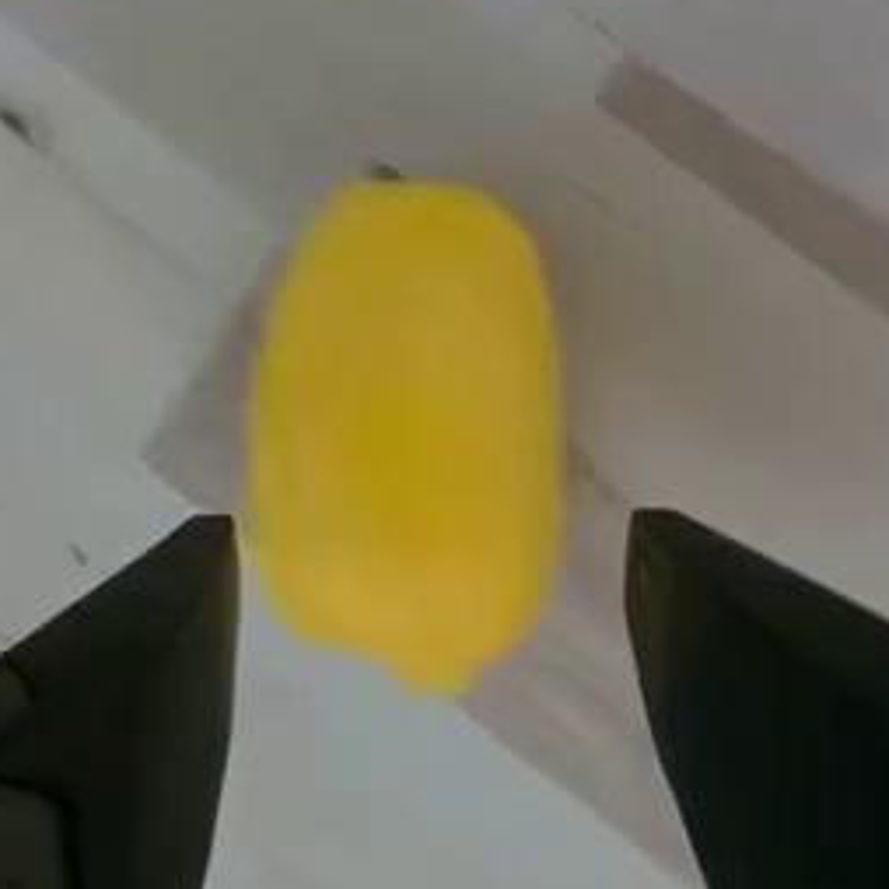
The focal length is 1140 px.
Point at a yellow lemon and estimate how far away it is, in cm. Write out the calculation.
Location: (404, 484)
Edges: (404, 183), (404, 677)
Size in the image = 677 - 183 = 494 px
True size ≈ 6.9 cm
Distance = focal length * true size / size in the image = 1140 * 6.9 / 494 = 15.9 cm
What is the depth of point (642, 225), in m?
0.175
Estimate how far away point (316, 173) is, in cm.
18.3
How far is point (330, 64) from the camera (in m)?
0.181
